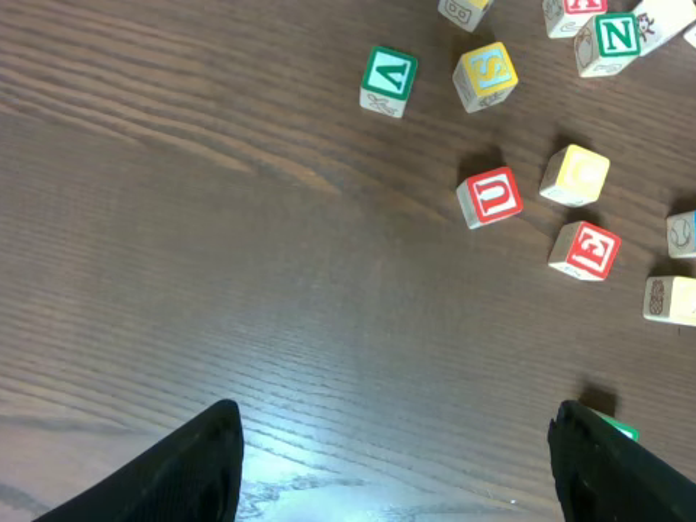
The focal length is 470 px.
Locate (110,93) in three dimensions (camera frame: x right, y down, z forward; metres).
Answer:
(-0.157, -0.112, 0.329)

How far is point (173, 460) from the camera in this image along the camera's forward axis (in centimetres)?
7.1

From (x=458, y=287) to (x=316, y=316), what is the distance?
0.098 meters

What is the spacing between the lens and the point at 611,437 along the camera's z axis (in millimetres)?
72

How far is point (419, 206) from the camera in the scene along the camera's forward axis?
0.320 metres

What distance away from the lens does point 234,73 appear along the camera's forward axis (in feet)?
1.075

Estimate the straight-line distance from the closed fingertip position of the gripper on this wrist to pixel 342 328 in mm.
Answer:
222

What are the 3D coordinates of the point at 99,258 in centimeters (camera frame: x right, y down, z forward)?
(-16.1, -0.1, 32.3)

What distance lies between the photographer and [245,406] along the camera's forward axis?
0.315 metres

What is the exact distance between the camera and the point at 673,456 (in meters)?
0.306

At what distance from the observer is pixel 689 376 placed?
1.014 feet

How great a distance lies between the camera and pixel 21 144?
1.076 ft

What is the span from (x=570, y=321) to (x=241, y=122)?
263 millimetres

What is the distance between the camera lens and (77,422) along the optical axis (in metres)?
0.317

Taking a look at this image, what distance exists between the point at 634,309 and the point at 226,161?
299 millimetres

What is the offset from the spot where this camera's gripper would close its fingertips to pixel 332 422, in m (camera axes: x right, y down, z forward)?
(-0.018, 0.073, 0.218)

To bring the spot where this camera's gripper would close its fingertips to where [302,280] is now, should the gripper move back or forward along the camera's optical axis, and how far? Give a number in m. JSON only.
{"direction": "forward", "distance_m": 0.224}

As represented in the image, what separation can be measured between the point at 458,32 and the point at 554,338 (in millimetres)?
225

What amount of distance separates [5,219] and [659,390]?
0.455 meters

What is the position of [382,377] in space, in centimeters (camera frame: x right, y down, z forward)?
(2.4, 7.8, 31.4)

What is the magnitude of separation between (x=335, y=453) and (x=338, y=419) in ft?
0.072

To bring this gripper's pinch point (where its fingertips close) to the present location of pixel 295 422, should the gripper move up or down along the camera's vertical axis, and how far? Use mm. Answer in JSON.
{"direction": "down", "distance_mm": 72}
